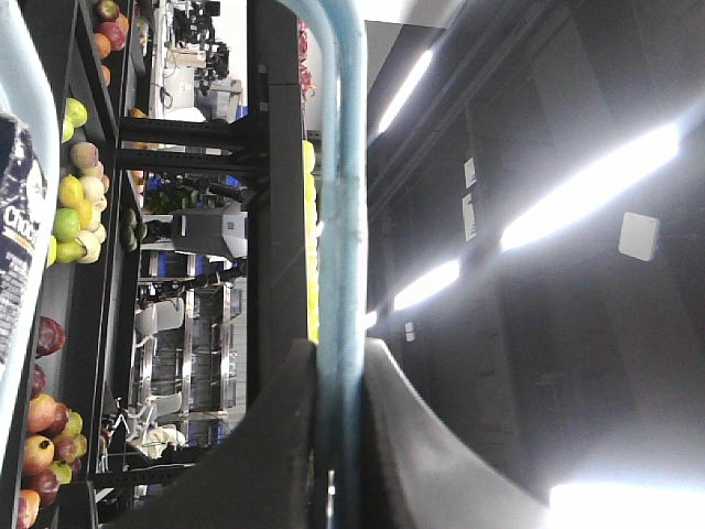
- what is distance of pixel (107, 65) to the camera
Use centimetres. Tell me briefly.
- The camera is 188.0 centimetres from pixel (107, 65).
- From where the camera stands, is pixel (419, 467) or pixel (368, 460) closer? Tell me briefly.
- It looks like pixel (419, 467) is nearer.
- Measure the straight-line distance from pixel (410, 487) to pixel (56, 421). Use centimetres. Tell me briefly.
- Approximately 133.8 centimetres.
